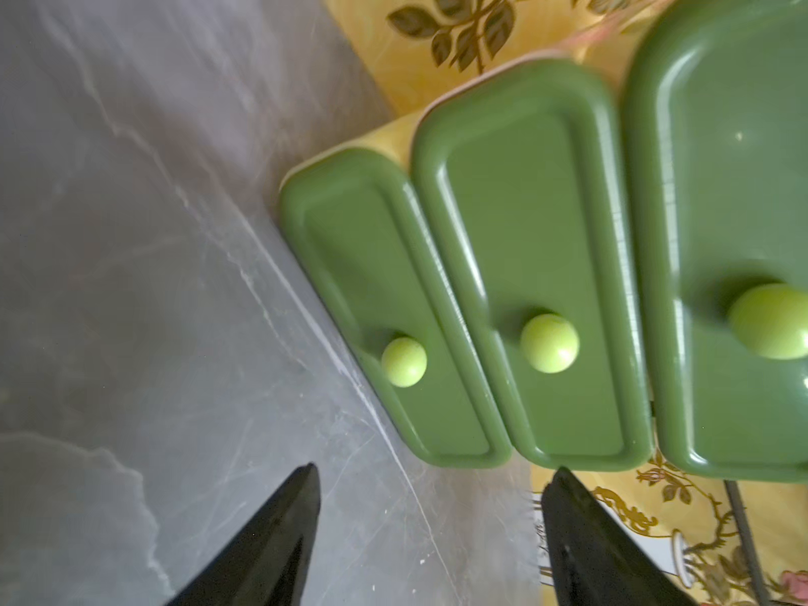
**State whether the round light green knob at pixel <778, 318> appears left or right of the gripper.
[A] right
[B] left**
[A]

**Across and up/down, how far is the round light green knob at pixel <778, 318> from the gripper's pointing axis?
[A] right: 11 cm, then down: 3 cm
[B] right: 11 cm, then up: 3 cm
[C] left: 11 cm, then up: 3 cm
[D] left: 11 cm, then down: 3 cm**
[B]

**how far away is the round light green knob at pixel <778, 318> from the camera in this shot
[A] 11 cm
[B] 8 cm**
[A]

